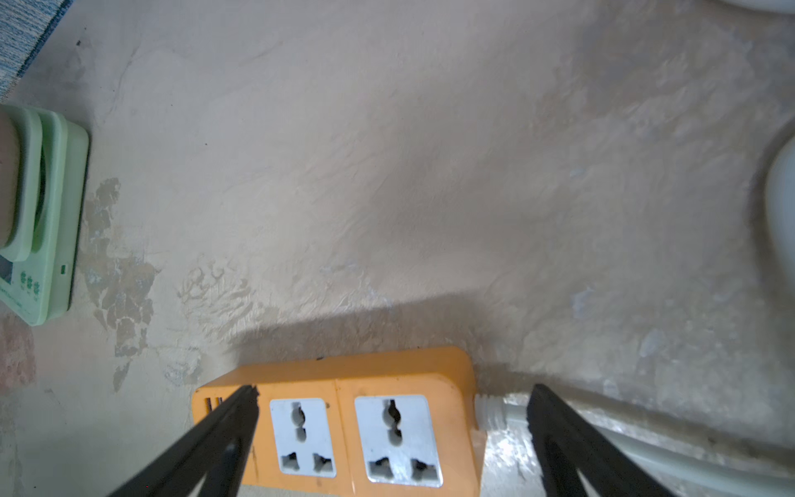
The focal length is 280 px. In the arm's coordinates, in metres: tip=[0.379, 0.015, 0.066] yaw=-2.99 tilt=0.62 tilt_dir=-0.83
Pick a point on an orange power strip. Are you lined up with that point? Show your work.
Orange power strip: at (365, 374)
Where the gripper would land if it went straight down: (413, 381)
Gap right in the image: about -0.024 m
Gap up in the image: about -0.002 m
Image right, in the arm's axes = (cos(yaw), sin(yaw)) = (cos(-2.99), sin(-2.99)) = (-0.989, -0.151)
Image up, in the arm's axes = (-sin(yaw), cos(yaw)) = (0.151, -0.989)
Move = gap right * image right + gap up * image up = -0.024 * (-0.989, -0.151) + (-0.002) * (0.151, -0.989) = (0.023, 0.006) m
Target = tip + move = (0.379, 0.015) + (0.023, 0.006) = (0.402, 0.021) m
Length of the move = sqrt(0.023^2 + 0.006^2) = 0.024 m
Lined up (within 0.02 m)? 0.024 >= 0.02, so no
